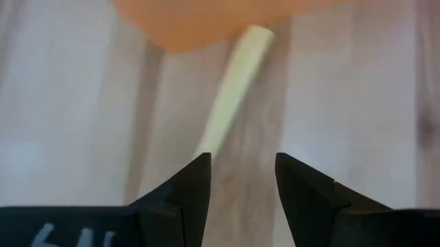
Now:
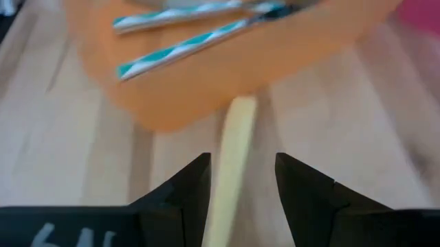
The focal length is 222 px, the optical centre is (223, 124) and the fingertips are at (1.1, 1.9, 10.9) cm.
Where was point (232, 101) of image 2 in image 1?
[247, 30]
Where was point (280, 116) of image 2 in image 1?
[294, 54]
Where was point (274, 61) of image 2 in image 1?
out of view
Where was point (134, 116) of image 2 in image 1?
[144, 33]
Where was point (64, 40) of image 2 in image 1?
out of view
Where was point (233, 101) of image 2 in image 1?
[248, 31]
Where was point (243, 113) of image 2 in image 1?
[253, 47]
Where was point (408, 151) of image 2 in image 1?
[419, 116]
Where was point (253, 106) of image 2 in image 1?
[265, 41]
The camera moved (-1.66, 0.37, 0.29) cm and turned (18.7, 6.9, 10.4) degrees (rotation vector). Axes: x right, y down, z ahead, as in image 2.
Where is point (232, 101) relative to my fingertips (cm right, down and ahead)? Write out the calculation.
Match in image 1: (247, 30)
Lens distortion: small
Corrected for the turn = (247, 30) rotated by (-18.7, -6.9, -10.4) degrees = (210, 107)
Parallax in x = 210 − 232 = -22 px
Pixels from centre = 210 − 223 = -13 px
Depth = (focal length × move right − pixels from centre × move ahead) ÷ parallax = (222 × (-1.66) − (-13) × 0.29) ÷ (-22) = (-368.52 − (-3.77)) ÷ (-22) = -364.75 ÷ (-22) = 16.6 cm
Right of the camera = (x − centre x) × depth ÷ focal length = (232 − 223) × 16.6 ÷ 222 = 0.7 cm
Down from the camera = (y − centre y) × depth ÷ focal length = (101 − 124) × 16.6 ÷ 222 = -1.7 cm
Offset = (right, down, depth) − fingertips = (0.7, -1.7, 16.6) − (1.1, 1.9, 10.9) = (-0.4, -3.6, 5.7) cm
Is that point where the fingertips would close? no
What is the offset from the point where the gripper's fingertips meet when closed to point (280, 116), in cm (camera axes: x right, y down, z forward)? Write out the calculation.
Match in image 1: (294, 54)
Lens distortion: small
Corrected for the turn = (294, 54) rotated by (-18.7, -6.9, -10.4) degrees = (256, 121)
Parallax in x = 256 − 280 = -24 px
Pixels from centre = 256 − 223 = 33 px
Depth = (focal length × move right − pixels from centre × move ahead) ÷ parallax = (222 × (-1.66) − 33 × 0.29) ÷ (-24) = (-368.52 − 9.57) ÷ (-24) = -378.09 ÷ (-24) = 15.8 cm
Right of the camera = (x − centre x) × depth ÷ focal length = (280 − 223) × 15.8 ÷ 222 = 4.1 cm
Down from the camera = (y − centre y) × depth ÷ focal length = (116 − 124) × 15.8 ÷ 222 = -0.6 cm
Offset = (right, down, depth) − fingertips = (4.1, -0.6, 15.8) − (1.1, 1.9, 10.9) = (3.0, -2.5, 4.9) cm
Is that point where the fingertips would close? no
